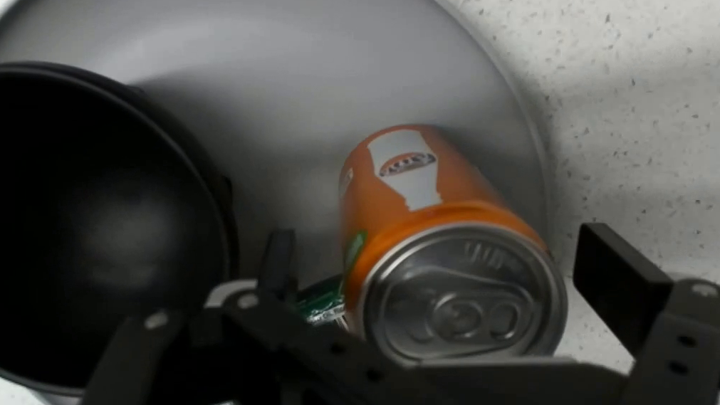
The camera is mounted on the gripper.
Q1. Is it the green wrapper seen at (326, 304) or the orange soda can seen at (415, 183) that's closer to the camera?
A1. the orange soda can

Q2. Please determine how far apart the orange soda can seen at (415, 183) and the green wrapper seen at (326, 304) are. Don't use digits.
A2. nine centimetres

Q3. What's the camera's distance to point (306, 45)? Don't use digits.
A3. twenty-one centimetres

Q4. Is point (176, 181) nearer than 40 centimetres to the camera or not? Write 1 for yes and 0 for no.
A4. 1

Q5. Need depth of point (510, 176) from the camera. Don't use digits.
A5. twenty-two centimetres

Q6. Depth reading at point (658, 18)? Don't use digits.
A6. twenty-one centimetres

